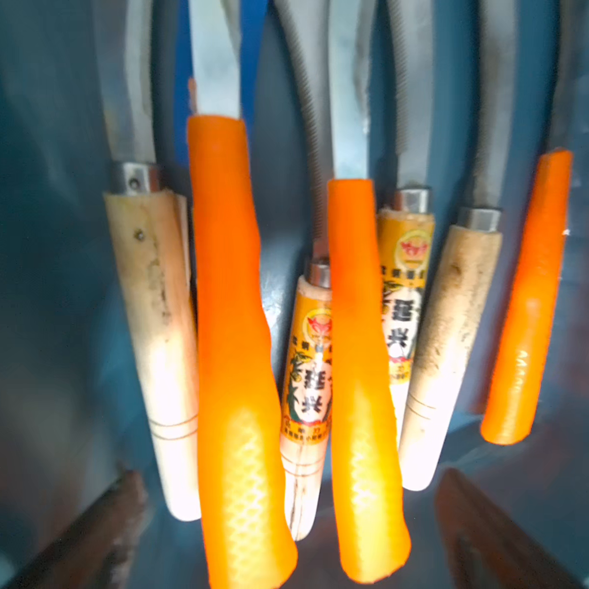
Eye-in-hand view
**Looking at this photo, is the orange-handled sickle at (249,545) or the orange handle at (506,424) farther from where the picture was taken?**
orange handle

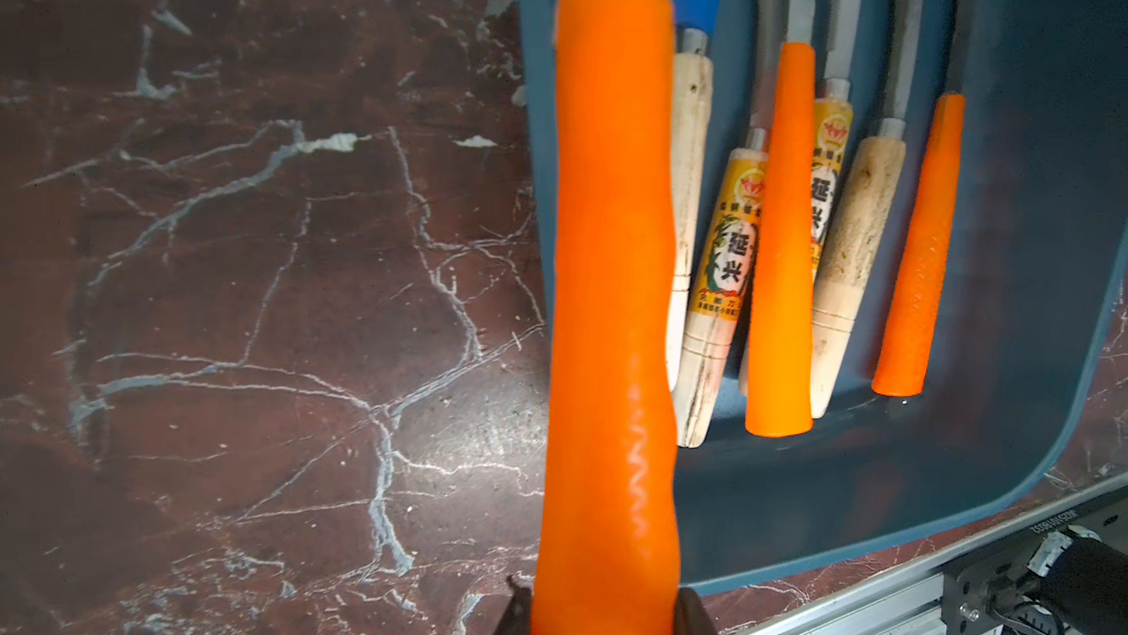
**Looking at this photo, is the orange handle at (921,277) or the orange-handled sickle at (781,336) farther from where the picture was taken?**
orange handle

